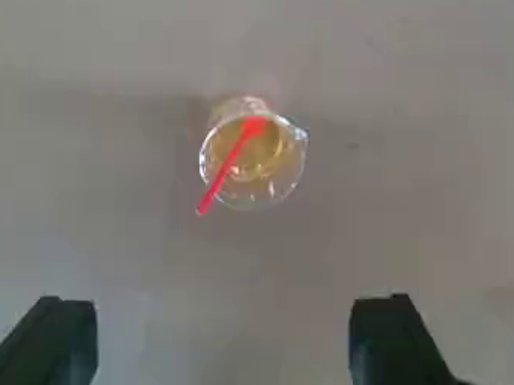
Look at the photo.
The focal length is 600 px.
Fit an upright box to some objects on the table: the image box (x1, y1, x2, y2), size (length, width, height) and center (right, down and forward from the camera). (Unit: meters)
- clear glass cup: [199, 95, 308, 210], [0.087, 0.083, 0.059], [-0.005, -0.036, 0.511] m

